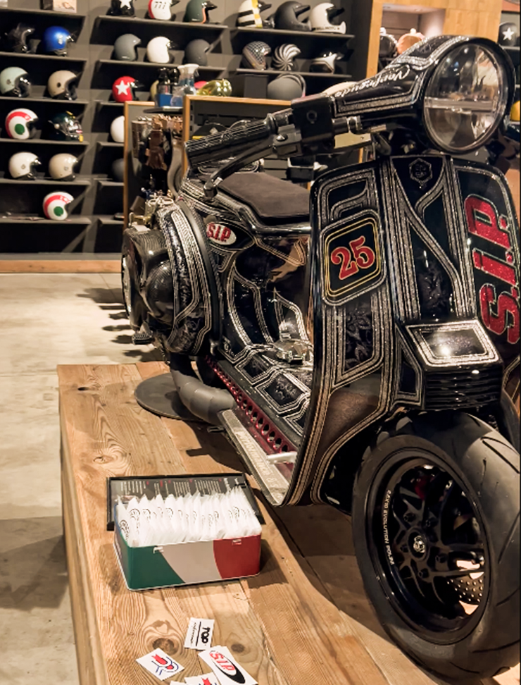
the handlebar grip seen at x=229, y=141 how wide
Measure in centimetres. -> That'd be about 3.5 centimetres.
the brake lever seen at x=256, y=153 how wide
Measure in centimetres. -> That'd be about 1.6 centimetres.
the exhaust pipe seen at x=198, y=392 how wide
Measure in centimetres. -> That'd be about 4.7 centimetres.
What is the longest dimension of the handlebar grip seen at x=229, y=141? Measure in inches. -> Around 5.1 inches, longest side.
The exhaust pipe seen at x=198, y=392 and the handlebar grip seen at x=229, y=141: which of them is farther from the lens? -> The exhaust pipe sits farther back.
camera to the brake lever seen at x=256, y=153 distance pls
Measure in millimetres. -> Around 1538 millimetres.
